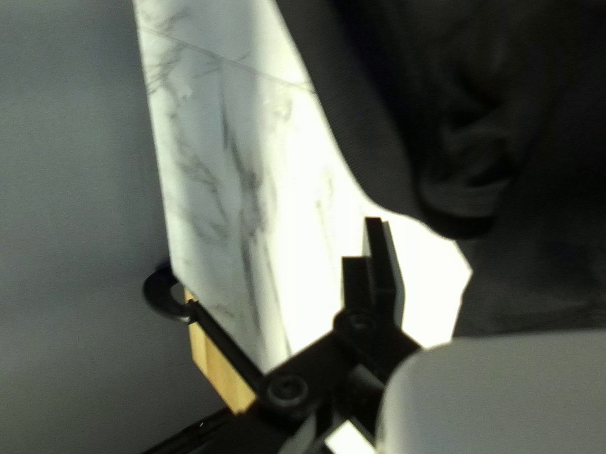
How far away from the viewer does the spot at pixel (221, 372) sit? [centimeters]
61.7 centimeters, roughly.
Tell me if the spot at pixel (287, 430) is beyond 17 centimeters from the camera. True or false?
false
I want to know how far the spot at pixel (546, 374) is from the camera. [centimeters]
6.8 centimeters from the camera.
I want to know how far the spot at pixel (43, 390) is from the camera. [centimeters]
Around 61.6 centimeters.
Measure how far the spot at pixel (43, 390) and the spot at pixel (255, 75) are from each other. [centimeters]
About 53.4 centimeters.
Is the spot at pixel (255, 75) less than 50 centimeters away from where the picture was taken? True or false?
true
